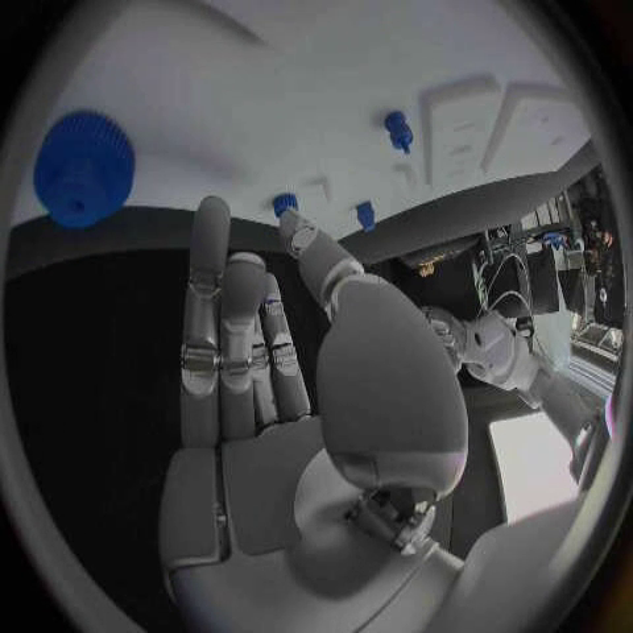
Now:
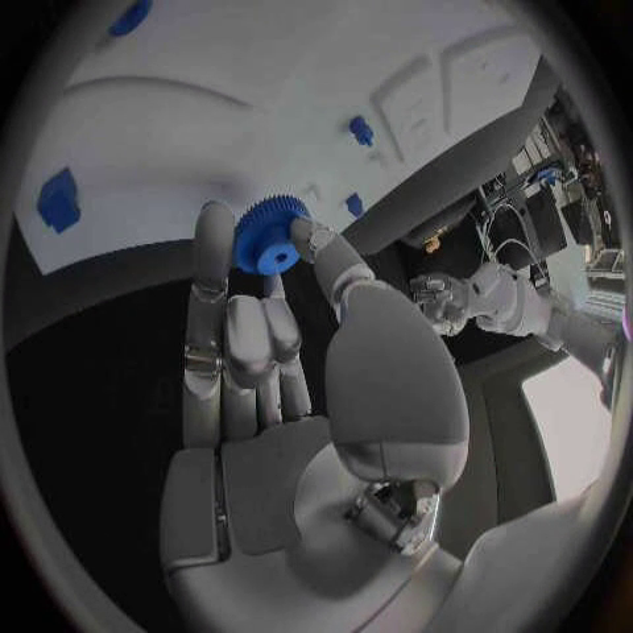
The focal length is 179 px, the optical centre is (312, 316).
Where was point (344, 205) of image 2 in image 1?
[354, 210]
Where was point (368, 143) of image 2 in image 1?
[405, 148]
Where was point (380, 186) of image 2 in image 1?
[397, 202]
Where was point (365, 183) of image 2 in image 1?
[383, 195]
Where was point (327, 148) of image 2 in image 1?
[352, 137]
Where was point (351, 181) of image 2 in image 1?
[367, 187]
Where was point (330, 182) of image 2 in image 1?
[345, 180]
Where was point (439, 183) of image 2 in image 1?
[454, 216]
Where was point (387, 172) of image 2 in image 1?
[409, 188]
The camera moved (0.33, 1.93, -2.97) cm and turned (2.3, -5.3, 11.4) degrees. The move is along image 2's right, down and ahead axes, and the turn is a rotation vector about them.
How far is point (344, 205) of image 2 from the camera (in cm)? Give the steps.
In image 1: (354, 210)
Lens distortion: too large to triangulate
Depth by eye ~ 22.0 cm
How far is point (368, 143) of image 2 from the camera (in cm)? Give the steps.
In image 1: (405, 148)
Lens distortion: too large to triangulate
Depth by eye ~ 10.6 cm
